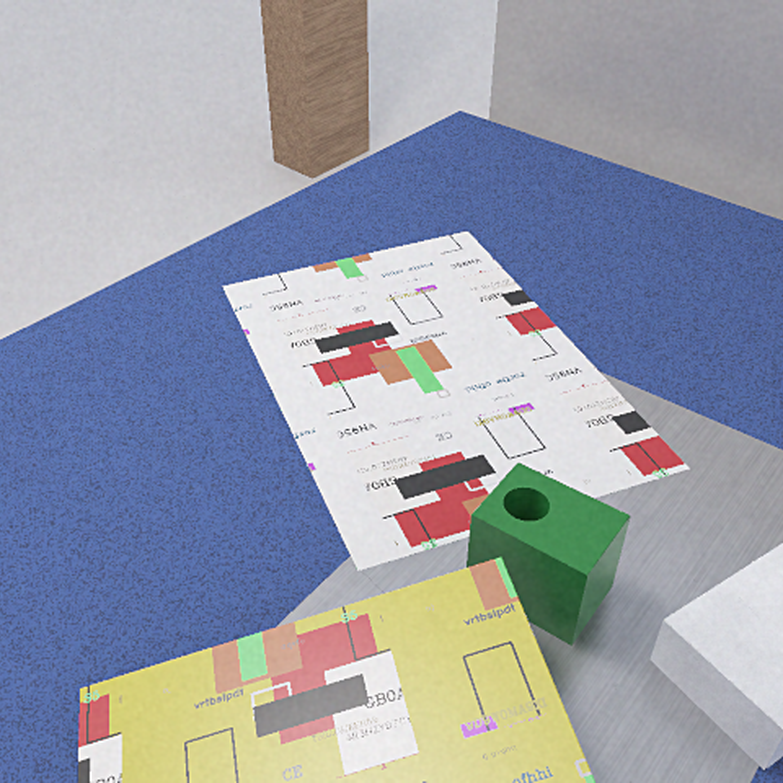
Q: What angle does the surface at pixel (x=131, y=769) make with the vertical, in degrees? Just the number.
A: 78
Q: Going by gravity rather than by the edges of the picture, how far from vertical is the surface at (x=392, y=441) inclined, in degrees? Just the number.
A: 90
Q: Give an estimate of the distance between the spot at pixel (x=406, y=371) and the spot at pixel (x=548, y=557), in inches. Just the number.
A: 9
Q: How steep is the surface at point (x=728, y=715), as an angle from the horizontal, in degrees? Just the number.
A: 90
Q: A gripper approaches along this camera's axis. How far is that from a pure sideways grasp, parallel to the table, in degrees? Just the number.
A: 40
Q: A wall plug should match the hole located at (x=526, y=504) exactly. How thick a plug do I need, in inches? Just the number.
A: 1
